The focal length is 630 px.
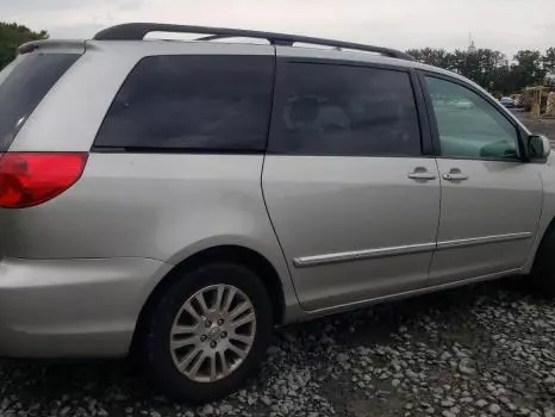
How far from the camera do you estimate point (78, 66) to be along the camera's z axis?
2730mm

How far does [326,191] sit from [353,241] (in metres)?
0.34

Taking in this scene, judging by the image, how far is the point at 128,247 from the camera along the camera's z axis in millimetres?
2600

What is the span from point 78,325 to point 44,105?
937 millimetres

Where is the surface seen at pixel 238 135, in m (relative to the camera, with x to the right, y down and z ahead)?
(-0.19, -0.35, 2.99)

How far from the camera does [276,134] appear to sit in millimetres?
3102

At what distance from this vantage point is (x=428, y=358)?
358 cm

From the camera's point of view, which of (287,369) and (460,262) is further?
(460,262)

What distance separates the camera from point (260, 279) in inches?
122

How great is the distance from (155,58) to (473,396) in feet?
7.42

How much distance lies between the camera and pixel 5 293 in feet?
8.10

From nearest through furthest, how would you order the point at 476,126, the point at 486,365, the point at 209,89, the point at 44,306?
the point at 44,306
the point at 209,89
the point at 486,365
the point at 476,126

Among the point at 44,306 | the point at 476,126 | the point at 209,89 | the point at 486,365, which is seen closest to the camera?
the point at 44,306

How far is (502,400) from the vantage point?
10.2ft

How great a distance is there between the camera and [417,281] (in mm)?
3782

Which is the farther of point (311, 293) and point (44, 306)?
point (311, 293)

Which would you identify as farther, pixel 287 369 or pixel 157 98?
pixel 287 369

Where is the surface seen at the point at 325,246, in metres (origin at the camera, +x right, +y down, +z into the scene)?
(0.25, 0.19, 3.23)

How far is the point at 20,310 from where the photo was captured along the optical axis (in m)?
2.48

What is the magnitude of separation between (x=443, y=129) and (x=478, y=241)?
2.48 feet

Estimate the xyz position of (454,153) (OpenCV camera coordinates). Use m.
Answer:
(1.09, -0.34, 3.87)

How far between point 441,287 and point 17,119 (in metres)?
2.67

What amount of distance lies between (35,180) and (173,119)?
0.67 m
